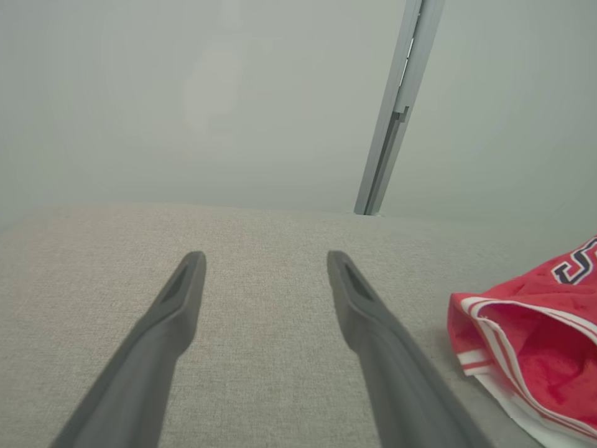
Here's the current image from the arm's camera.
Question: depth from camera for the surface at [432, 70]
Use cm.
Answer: 63.7 cm

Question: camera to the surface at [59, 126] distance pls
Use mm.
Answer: 563 mm

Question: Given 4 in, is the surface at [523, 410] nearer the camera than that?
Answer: No

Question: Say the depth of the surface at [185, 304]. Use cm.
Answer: 7.9 cm

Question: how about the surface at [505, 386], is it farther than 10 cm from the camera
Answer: Yes

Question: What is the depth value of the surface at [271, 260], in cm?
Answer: 31.8 cm

